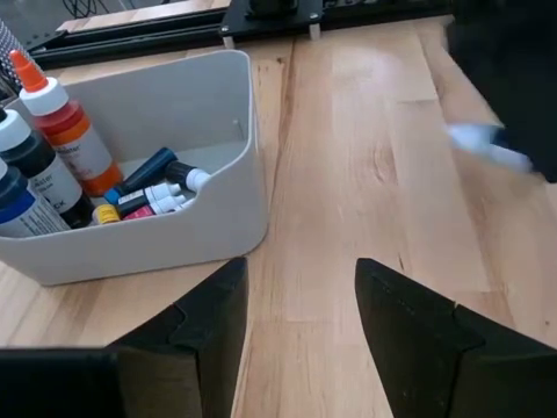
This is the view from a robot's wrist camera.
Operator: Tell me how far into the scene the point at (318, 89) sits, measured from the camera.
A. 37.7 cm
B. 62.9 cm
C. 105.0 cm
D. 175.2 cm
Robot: A
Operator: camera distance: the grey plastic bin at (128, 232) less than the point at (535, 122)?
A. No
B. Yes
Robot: A
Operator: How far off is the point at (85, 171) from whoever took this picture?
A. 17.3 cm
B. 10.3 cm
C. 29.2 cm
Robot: C
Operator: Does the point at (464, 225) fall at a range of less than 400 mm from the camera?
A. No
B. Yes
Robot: B
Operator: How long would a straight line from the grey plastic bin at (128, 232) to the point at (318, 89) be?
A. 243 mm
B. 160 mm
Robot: A
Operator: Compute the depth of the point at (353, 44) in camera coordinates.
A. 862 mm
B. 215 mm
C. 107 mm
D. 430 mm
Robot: D
